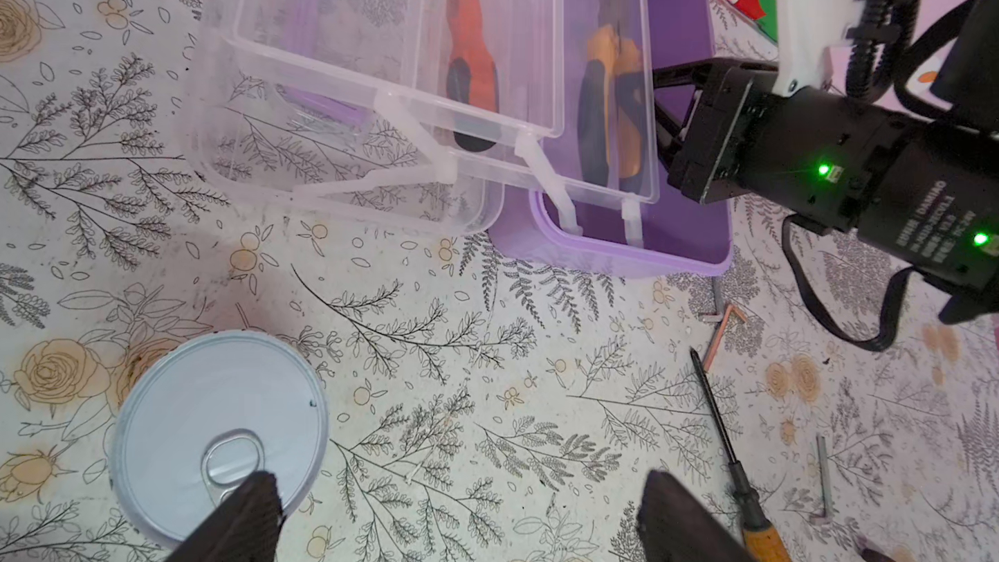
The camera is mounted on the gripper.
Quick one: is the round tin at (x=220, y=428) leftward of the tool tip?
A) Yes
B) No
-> A
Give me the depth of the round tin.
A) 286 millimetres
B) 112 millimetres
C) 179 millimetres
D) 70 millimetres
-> C
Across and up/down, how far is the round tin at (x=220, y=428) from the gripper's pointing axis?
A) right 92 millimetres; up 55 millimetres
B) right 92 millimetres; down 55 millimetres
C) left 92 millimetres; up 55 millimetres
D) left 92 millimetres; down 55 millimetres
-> D
